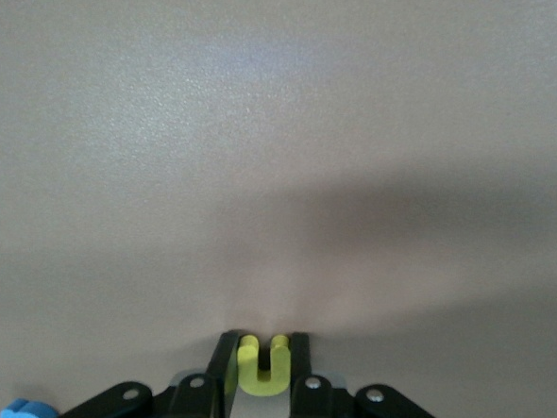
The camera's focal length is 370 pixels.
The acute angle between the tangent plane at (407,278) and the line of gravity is 90°.
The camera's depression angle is 79°.
